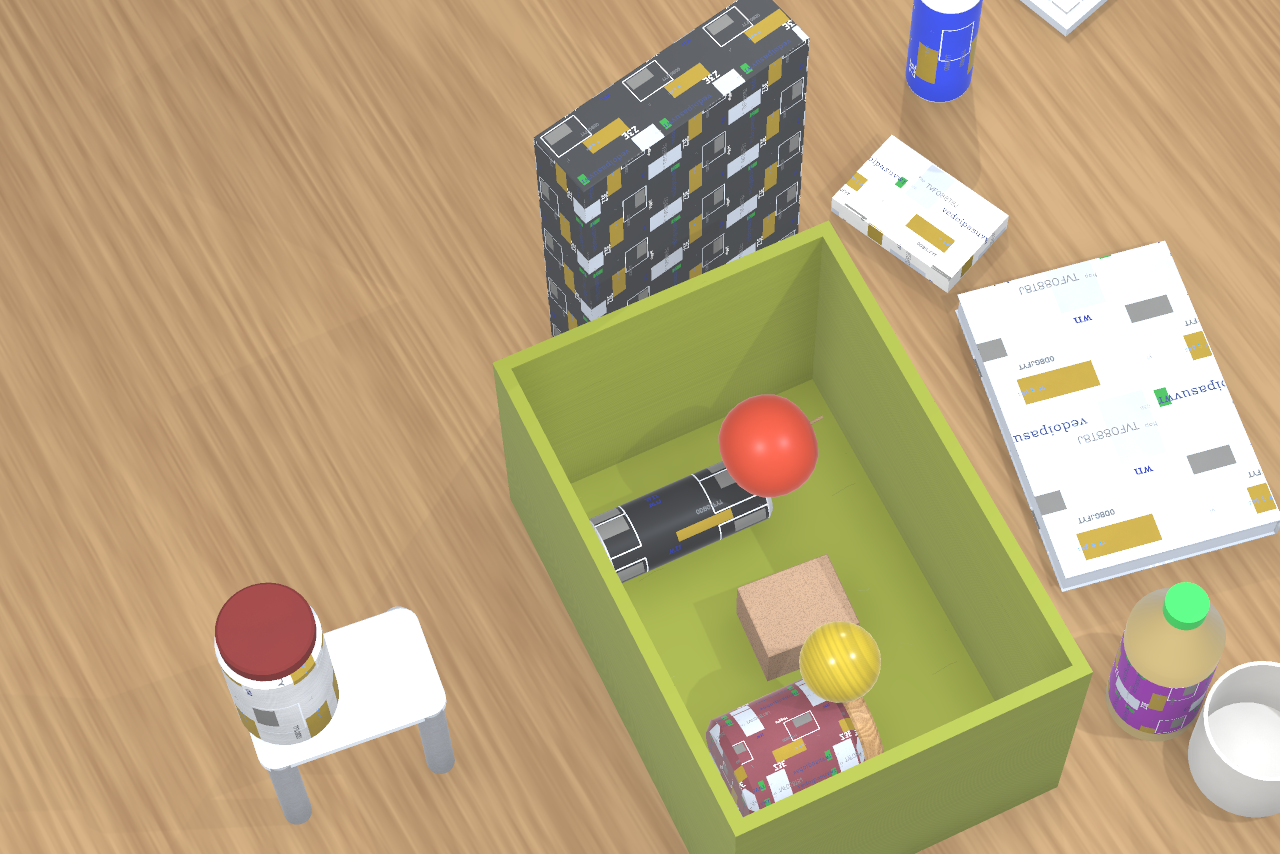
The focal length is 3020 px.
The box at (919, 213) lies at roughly 7.7 ft from the camera.
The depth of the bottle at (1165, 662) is 6.8 ft.
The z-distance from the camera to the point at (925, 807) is 6.8 ft.
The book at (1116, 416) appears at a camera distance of 7.4 ft.
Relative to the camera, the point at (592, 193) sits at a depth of 6.8 ft.
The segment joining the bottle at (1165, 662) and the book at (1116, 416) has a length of 0.9 ft.
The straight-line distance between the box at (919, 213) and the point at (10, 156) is 2.4 ft.
